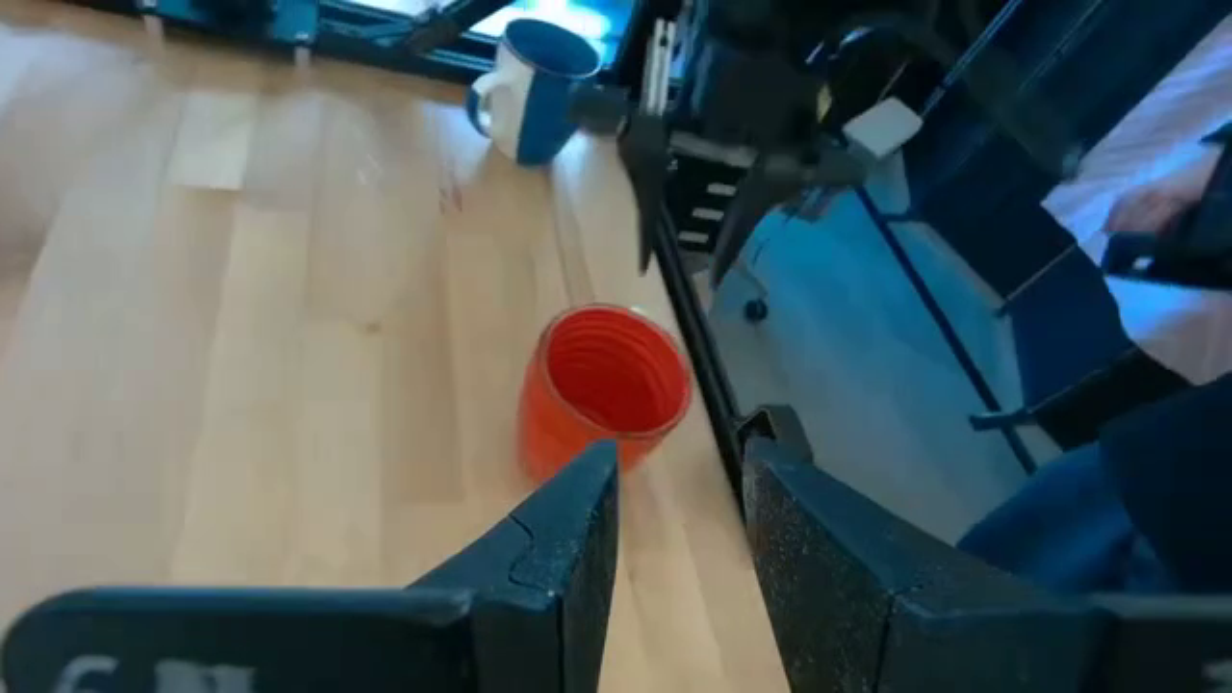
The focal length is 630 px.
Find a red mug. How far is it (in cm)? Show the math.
Location: (601, 391)
Edges: (521, 399), (690, 375)
Apparent span = sqrt((690 - 521)^2 + (399 - 375)^2) = 171 px
Actual span: about 9.6 cm
Depth = focal length * actual span / apparent span = 630 * 9.6 / 171 = 35.4 cm
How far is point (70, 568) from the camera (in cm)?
28.4
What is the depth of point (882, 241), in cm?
249.6
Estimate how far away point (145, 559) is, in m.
0.30
